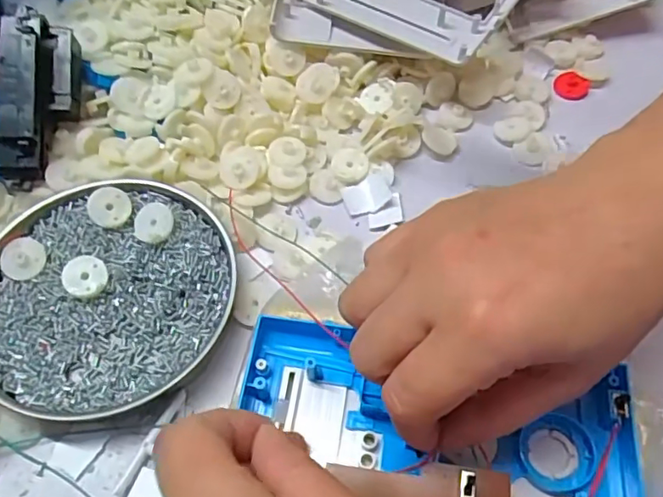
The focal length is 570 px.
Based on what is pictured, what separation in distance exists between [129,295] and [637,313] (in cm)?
24.5

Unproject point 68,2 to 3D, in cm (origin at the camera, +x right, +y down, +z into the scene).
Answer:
(-19.7, -18.4, 42.4)

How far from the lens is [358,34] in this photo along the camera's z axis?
0.371 m

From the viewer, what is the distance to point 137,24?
1.205 ft

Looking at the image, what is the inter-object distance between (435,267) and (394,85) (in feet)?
0.719

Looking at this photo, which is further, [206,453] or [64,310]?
[64,310]

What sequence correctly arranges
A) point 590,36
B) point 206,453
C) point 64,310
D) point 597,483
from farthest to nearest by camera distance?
point 590,36 → point 64,310 → point 597,483 → point 206,453

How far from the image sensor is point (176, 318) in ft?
0.996

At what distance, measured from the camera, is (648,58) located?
0.416m

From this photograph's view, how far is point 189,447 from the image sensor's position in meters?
0.174

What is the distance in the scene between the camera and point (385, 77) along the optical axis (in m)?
0.384

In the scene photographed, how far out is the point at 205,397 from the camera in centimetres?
28.5

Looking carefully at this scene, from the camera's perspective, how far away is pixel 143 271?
0.314m

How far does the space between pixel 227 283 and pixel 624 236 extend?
197 mm

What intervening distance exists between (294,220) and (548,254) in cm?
18.8

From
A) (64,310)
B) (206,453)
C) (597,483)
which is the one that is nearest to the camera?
(206,453)

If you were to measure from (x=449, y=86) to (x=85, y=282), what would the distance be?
25.9 centimetres

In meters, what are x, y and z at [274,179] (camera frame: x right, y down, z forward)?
(-0.035, -0.042, 0.346)

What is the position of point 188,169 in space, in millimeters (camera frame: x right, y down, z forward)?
(-86, -48, 341)

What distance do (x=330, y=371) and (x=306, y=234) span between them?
0.343 feet

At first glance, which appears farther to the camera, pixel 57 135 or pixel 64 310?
pixel 57 135

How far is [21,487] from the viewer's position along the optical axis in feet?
0.860

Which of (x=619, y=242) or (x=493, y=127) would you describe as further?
(x=493, y=127)
